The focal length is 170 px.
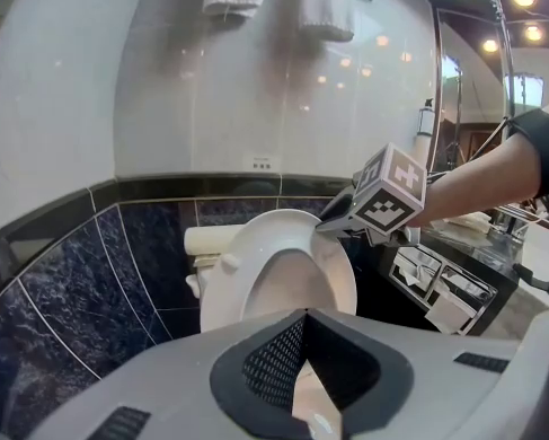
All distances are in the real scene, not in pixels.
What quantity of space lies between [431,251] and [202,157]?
0.669 metres

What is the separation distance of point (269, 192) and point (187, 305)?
509 millimetres

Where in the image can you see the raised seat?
(229, 281)

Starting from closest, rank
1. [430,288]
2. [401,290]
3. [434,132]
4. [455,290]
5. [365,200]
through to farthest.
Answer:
1. [365,200]
2. [455,290]
3. [430,288]
4. [401,290]
5. [434,132]

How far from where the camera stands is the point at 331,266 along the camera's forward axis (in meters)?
0.339

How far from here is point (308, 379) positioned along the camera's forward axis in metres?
0.329

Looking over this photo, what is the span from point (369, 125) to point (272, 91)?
0.338m

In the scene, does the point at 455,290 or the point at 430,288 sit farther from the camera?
the point at 430,288

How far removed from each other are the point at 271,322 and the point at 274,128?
1.508ft

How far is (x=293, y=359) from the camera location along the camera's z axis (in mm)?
86

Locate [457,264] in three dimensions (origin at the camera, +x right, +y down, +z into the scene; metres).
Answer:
(0.446, 0.113, 0.270)

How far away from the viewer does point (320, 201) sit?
1.783 feet

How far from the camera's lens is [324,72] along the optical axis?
15.43 inches

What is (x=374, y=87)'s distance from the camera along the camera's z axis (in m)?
0.429

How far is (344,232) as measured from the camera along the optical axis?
271mm

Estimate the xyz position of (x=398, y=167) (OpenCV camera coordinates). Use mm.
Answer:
(128, -57, 146)

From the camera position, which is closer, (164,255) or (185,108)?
(185,108)

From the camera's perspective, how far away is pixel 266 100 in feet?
1.314
